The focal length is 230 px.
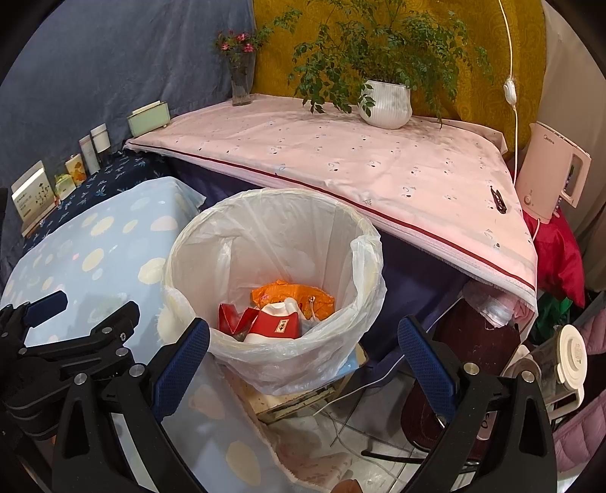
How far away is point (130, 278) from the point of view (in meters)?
0.242

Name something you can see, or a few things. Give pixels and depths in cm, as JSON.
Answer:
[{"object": "bin", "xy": [273, 288], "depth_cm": 41.4}]

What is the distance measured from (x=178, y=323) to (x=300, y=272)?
26.1 cm

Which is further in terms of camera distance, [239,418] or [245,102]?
[245,102]

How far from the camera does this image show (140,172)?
669 mm

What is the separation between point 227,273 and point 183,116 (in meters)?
0.954

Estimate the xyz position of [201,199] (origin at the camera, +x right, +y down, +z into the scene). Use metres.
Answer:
(-0.256, -0.137, 0.531)

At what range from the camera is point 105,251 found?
282mm

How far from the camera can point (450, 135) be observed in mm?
574

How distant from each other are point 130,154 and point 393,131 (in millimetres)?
1085

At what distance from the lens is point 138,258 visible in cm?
26.6

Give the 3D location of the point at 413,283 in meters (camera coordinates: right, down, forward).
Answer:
(0.260, 0.068, 0.522)

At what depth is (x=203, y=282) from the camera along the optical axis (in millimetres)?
315

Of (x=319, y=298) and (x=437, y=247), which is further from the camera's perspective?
(x=319, y=298)

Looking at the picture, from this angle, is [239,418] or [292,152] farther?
[292,152]

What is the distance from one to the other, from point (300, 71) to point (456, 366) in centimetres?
65.5

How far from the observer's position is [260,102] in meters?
0.946

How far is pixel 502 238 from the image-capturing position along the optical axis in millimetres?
227
